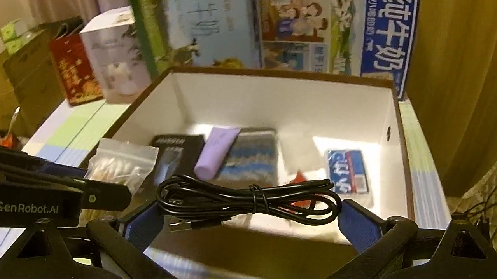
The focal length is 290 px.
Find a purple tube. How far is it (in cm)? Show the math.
Position in the image: (220, 139)
Endpoints: (204, 145), (225, 156)
Span in the image = sqrt((225 - 204)**2 + (156 - 145)**2) = 24 px
Real span ~ 3.5 cm
Distance = focal length * real span / span in the image = 290 * 3.5 / 24 = 42.3 cm
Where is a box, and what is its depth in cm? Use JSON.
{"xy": [337, 22], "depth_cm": 45.0}
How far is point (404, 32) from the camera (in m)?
0.42
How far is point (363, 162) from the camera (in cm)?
36.9
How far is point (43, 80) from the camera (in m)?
1.10
